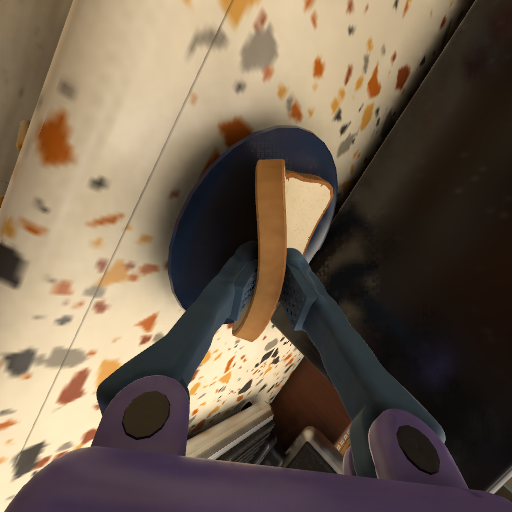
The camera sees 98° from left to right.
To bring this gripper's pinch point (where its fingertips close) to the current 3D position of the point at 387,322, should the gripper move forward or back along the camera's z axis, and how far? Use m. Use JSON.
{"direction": "forward", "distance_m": 0.041}

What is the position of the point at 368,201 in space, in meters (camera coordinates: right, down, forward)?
(0.104, -0.050, 0.204)

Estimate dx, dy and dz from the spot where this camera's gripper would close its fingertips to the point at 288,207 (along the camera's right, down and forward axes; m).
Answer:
(0.015, -0.038, 0.016)

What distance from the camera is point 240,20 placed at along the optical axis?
0.336 feet

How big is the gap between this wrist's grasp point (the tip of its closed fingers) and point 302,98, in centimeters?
11.2

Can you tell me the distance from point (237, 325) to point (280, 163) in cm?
9.4

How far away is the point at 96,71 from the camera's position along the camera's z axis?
0.084m

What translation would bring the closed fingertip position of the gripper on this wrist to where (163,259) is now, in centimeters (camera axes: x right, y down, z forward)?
(-6.7, -0.3, 0.5)

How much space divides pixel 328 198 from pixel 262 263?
0.098m

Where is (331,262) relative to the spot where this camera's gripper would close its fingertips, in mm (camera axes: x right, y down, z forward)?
(65, 1, 77)

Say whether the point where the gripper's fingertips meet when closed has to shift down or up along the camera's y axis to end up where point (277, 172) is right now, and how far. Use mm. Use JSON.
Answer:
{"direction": "up", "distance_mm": 42}

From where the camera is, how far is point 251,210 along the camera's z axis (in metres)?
0.151

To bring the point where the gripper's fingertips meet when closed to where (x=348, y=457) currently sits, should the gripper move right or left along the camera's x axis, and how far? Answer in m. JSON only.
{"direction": "right", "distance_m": 0.019}

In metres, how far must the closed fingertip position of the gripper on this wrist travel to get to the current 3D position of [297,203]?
0.053

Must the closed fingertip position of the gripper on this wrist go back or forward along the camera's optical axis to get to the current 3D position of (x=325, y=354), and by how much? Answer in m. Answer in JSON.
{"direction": "back", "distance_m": 0.046}

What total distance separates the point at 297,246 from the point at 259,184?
0.332 feet

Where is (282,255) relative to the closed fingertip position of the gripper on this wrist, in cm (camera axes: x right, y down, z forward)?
(0.4, -0.5, -3.5)

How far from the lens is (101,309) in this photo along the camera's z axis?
13.1 cm

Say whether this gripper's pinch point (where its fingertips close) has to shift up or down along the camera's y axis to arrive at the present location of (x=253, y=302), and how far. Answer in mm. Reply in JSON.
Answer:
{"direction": "down", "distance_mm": 19}

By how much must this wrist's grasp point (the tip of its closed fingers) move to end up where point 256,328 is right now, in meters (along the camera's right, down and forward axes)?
(-0.007, 0.035, -0.013)
